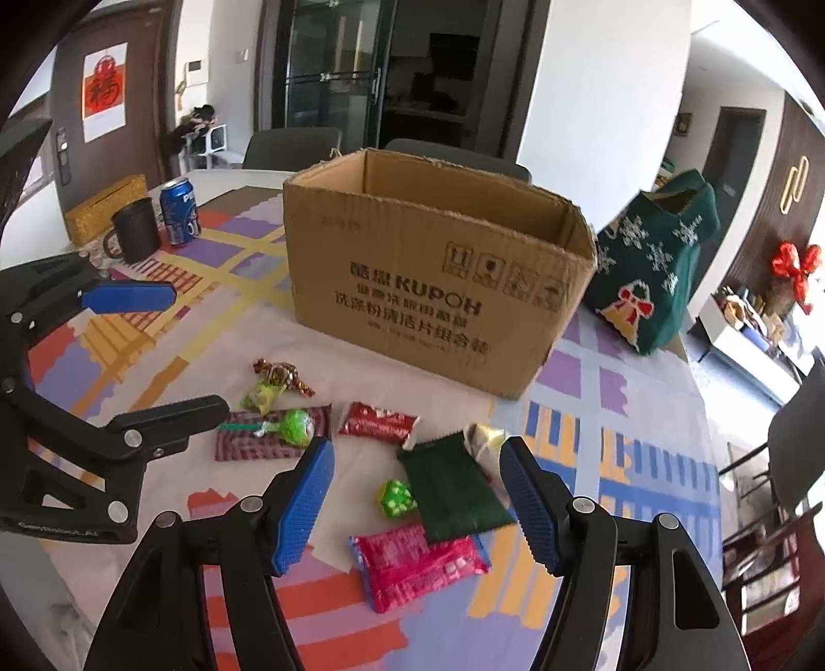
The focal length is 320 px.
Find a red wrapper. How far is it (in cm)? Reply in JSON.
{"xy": [379, 422], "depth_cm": 22.9}
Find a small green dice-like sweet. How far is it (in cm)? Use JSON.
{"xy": [397, 498], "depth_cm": 18.7}
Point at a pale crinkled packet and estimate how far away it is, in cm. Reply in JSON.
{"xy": [484, 439], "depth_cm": 20.3}
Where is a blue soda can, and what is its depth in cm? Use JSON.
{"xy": [179, 211], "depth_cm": 36.5}
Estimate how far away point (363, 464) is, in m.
0.223
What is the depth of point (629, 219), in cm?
29.1
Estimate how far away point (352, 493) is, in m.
0.206
